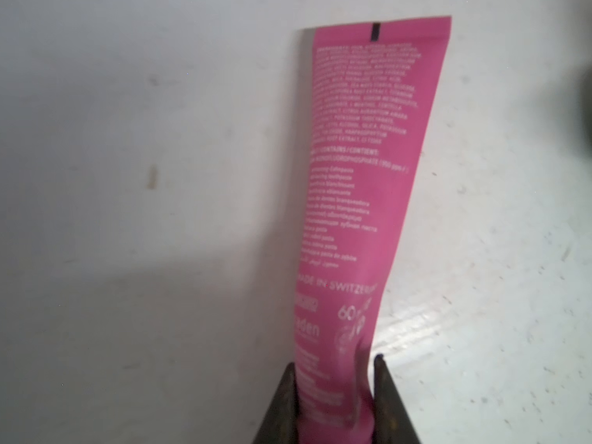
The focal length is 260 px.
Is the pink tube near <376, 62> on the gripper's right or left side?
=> right
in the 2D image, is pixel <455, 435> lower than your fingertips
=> yes
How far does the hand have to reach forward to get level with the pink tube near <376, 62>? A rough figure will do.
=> ~5 cm
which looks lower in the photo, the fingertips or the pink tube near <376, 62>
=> the fingertips
